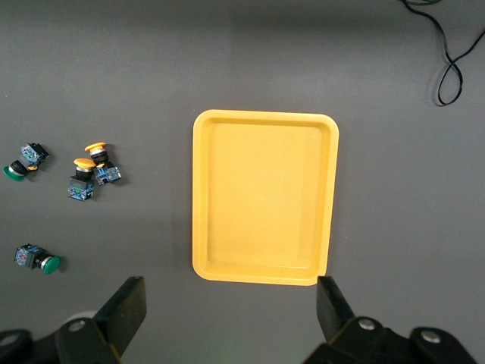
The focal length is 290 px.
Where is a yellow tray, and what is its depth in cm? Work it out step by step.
Position in the image: (265, 166)
Edge pixels: (258, 282), (267, 112)
Size in the image = √((267 - 258)² + (282 - 112)²) = 170 px
True size ≈ 33.0 cm
Depth = focal length × true size / size in the image = 290 × 33.0 / 170 = 56.3 cm
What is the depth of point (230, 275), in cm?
58.4
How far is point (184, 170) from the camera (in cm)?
58.5
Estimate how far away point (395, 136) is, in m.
0.552
